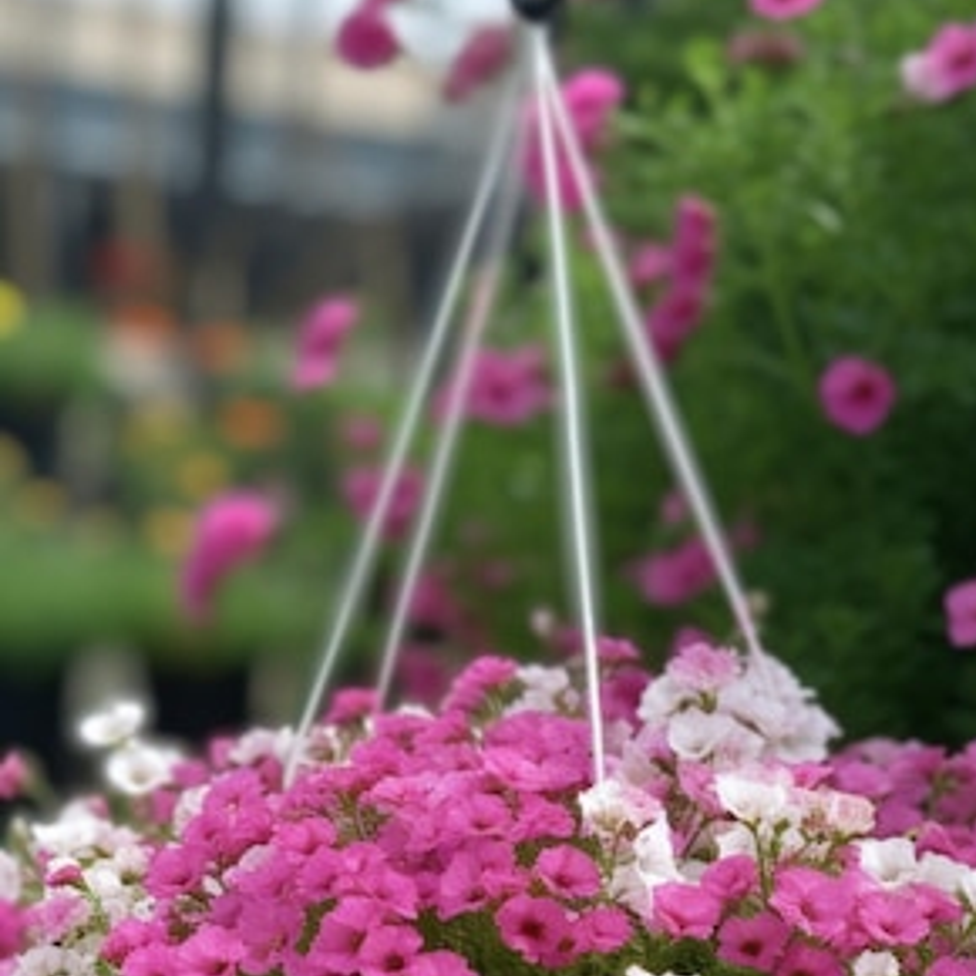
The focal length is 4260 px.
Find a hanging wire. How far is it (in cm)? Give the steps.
Location: (573, 408)
Opposite edges: (540, 31), (600, 779)
Size in pixels = sqrt((600 - 540)^2 + (779 - 31)^2) = 750 px
True size ≈ 31.4 cm
Depth = focal length * true size / size in pixels = 4260 * 31.4 / 750 = 178.4 cm
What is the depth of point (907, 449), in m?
2.18
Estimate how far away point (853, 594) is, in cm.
213.5
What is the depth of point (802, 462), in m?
2.25
